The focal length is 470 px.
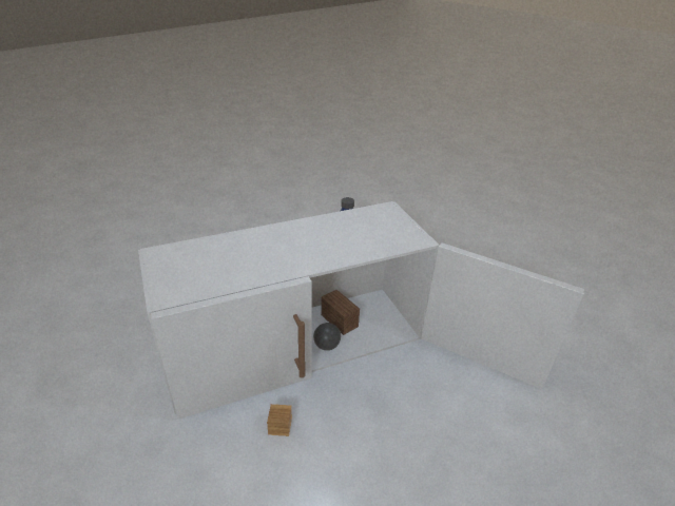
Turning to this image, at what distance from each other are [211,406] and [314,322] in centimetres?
27.8

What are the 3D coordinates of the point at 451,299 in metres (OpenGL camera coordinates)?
(0.215, -0.088, -0.888)

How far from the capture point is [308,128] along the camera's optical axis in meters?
1.934

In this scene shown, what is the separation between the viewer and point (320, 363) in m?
0.914

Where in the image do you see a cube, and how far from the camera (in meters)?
(280, 420), 0.774 meters

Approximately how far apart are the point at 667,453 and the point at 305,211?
0.994 metres

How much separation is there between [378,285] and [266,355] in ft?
1.210

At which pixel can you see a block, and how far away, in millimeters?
(340,311), 959 millimeters

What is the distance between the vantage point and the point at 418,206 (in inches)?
56.60

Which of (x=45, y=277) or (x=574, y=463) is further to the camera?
(x=45, y=277)

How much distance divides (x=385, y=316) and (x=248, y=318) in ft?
1.233

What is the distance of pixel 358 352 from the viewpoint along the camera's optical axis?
93.9cm

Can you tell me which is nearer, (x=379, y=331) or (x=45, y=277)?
(x=379, y=331)

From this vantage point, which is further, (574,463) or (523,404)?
(523,404)

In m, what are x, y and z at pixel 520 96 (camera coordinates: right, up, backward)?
(0.922, 0.789, -2.379)

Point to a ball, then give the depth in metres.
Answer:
(327,336), 0.908 metres

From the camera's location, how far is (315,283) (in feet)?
3.303

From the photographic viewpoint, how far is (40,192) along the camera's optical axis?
143.3 cm

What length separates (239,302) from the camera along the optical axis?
71.7 cm

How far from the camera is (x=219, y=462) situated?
0.749 m
